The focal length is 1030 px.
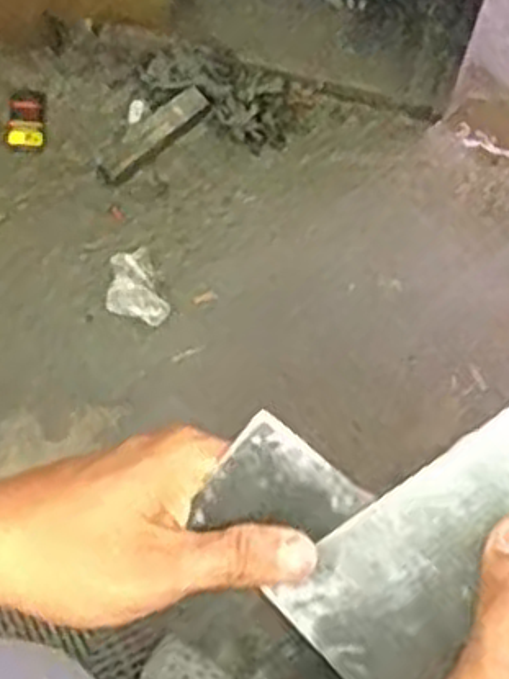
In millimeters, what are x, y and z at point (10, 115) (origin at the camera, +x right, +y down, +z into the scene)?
(-394, -363, 1653)

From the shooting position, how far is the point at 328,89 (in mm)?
1631

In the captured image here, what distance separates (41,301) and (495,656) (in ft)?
4.28

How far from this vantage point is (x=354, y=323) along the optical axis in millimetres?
1577

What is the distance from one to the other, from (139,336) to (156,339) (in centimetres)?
2.7

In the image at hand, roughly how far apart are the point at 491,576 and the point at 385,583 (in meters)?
0.05

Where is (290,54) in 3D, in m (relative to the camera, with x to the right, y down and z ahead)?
(0.057, -0.448, 1.598)

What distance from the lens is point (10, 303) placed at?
1.61 m

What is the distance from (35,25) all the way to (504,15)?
77.3 cm

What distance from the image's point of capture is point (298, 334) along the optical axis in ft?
5.19

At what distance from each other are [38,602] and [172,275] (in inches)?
48.72

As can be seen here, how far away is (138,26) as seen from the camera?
62.58 inches

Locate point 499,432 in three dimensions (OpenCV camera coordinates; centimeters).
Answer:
(10.0, 3.7, 42.2)

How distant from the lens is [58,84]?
1.66 m

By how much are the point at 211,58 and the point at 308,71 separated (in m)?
0.15

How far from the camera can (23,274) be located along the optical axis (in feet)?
5.31

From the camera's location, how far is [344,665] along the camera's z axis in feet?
1.42

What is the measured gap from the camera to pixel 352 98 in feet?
5.40
